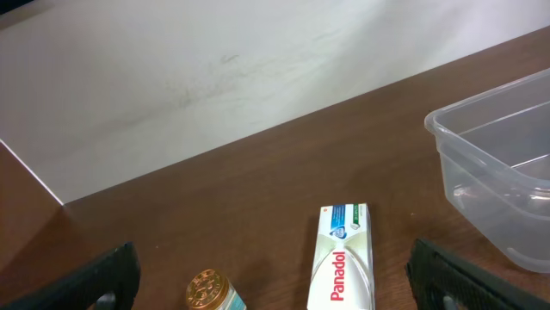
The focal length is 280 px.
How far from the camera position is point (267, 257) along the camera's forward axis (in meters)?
0.32

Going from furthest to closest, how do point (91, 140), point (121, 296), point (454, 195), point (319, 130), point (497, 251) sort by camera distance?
point (91, 140), point (319, 130), point (454, 195), point (497, 251), point (121, 296)

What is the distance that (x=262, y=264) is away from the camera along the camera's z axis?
12.32 inches

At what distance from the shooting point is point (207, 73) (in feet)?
1.87

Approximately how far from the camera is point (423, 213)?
29.7 centimetres

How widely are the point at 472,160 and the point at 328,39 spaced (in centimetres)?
42.3

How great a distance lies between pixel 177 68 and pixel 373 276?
1.665 ft

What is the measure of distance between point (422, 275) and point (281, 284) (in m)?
0.22

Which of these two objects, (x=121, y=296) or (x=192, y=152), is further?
(x=192, y=152)

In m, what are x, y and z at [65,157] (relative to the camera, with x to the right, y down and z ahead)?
(-0.471, 0.005, 0.623)

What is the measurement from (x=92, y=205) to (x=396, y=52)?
0.73 meters

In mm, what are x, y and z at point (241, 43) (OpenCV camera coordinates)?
(-66, -220, 551)

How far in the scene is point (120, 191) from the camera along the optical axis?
625 mm

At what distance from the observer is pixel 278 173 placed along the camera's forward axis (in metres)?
0.46

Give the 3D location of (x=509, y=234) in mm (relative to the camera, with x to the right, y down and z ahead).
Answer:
(181, 62, 213)

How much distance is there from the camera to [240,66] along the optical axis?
0.57 meters

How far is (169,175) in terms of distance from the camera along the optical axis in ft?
1.99

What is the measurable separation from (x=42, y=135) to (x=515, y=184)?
78.2cm

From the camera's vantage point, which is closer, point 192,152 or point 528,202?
point 528,202

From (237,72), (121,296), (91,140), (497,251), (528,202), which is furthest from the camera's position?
(91,140)

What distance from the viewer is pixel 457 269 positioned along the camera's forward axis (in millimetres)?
71

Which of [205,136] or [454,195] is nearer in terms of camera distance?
[454,195]

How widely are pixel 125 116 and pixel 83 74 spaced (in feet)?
0.36
